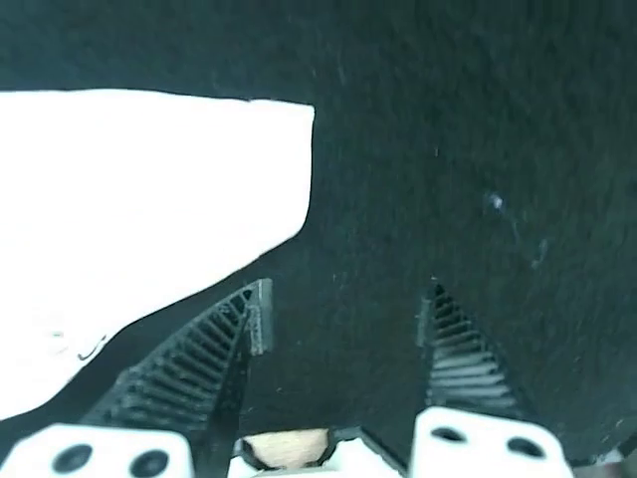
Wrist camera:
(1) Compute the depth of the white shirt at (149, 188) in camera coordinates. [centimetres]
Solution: approx. 18.2 centimeters
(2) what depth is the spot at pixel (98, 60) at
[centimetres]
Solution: approx. 16.1 centimeters
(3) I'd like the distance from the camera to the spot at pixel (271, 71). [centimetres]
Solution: approx. 16.4 centimeters
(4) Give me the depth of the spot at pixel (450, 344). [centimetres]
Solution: approx. 10.1 centimeters
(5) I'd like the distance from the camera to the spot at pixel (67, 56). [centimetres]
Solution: approx. 16.0 centimeters
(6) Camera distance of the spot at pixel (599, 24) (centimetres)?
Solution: approx. 15.4 centimeters
